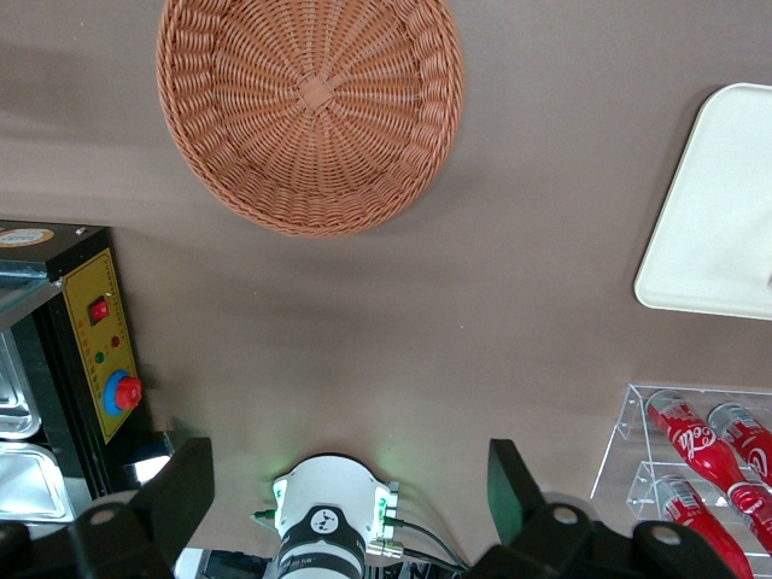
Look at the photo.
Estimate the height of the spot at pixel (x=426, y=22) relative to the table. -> 33 millimetres
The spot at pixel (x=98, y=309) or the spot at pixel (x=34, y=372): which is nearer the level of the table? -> The spot at pixel (x=98, y=309)
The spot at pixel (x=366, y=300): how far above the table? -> 0 millimetres
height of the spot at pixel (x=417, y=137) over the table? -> 21 millimetres
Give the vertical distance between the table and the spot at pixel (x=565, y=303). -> 0 millimetres
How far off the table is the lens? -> 540 millimetres
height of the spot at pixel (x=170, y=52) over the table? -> 53 millimetres
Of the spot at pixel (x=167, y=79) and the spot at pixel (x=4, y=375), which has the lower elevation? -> The spot at pixel (x=167, y=79)
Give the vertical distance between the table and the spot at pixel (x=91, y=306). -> 72 millimetres
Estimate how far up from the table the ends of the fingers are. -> 418 millimetres
